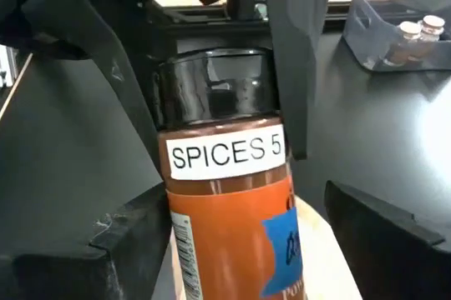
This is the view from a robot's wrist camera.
What's the depth of the black lid at x=216, y=87 in this frame? In cm, please. Answer in a sentence. The depth at the black lid at x=216, y=87 is 7.7 cm.
Which side would I find the black lid at x=216, y=87 on relative to my fingers, left or right? Answer in a sentence. The lateral correction needed for the black lid at x=216, y=87 is to the left.
For pointing straight at the black lid at x=216, y=87, is the needed shift up or down in the camera frame? Answer in a sentence. To be aimed dead at the black lid at x=216, y=87, I should move in my camera view up.
Tell me how to nudge the arm so it's aiming right at the white tag at x=224, y=155. In cm, please. Answer in a sentence. Lining up the fingers on the white tag at x=224, y=155 means moving them 1.2 cm left and 2.6 cm up.
